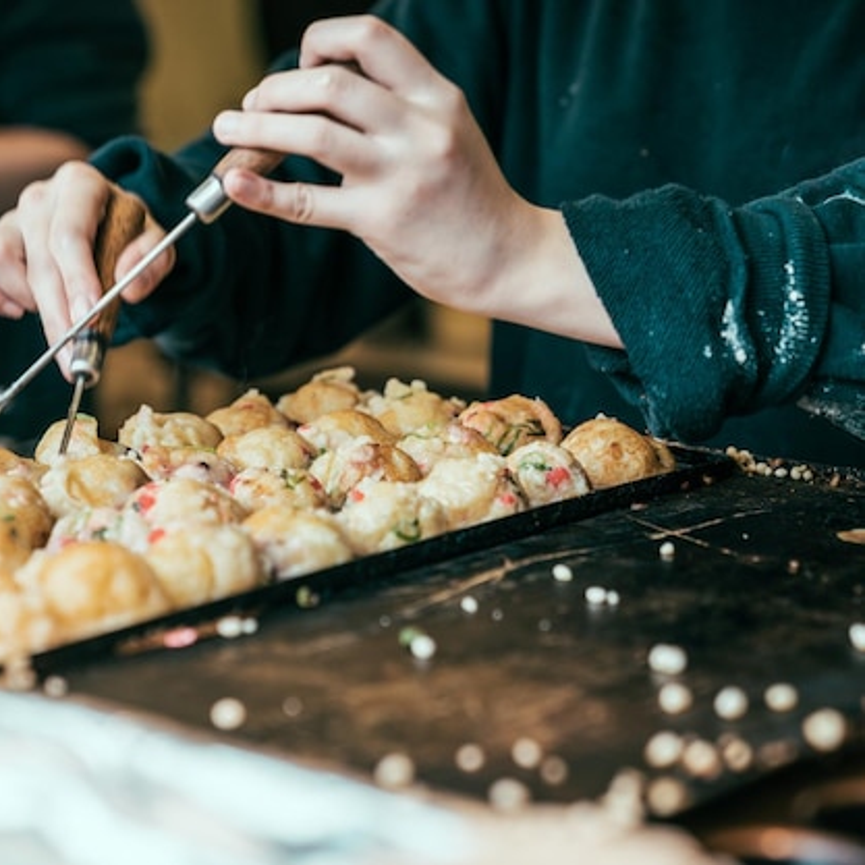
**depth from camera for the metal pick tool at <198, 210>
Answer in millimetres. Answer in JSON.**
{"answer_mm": 903}

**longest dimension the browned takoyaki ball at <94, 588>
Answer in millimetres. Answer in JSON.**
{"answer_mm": 44}

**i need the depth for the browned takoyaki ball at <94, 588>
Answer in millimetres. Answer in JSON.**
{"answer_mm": 726}

